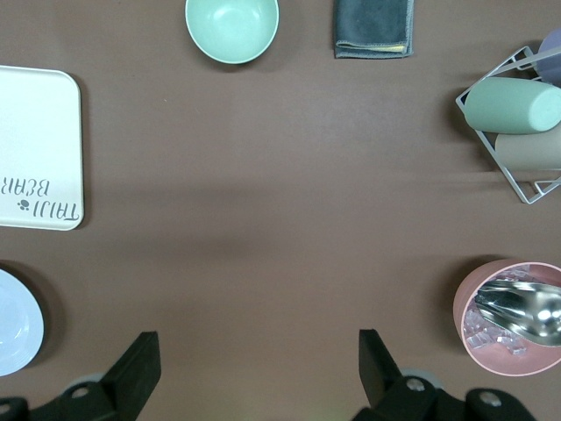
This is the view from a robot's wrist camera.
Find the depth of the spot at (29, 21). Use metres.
That's 0.534 metres.

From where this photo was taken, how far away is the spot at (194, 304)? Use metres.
0.625 metres, roughly.

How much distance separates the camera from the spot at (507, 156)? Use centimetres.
About 50.7 centimetres.

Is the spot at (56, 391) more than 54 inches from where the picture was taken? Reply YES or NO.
NO.

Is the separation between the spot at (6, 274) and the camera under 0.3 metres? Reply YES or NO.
NO.

